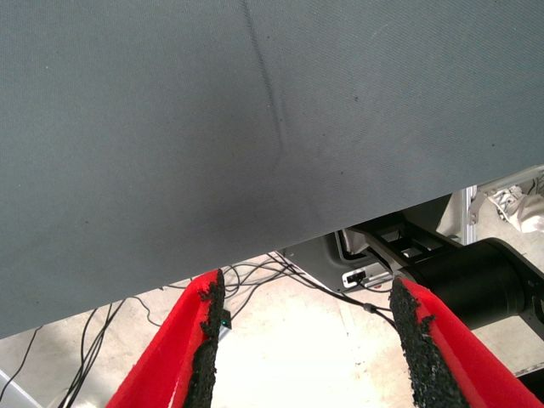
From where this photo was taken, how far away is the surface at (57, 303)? Around 21.2 cm.
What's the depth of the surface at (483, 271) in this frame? Around 49.5 cm.
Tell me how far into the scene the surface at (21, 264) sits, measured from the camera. Around 19.7 cm.
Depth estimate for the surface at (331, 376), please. Around 184.9 cm.
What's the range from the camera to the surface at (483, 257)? Around 50.9 cm.
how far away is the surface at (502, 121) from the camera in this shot Around 21.3 cm.
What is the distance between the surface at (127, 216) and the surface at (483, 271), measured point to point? Around 50.7 cm.
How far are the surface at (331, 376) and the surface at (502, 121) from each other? Around 192.6 cm.
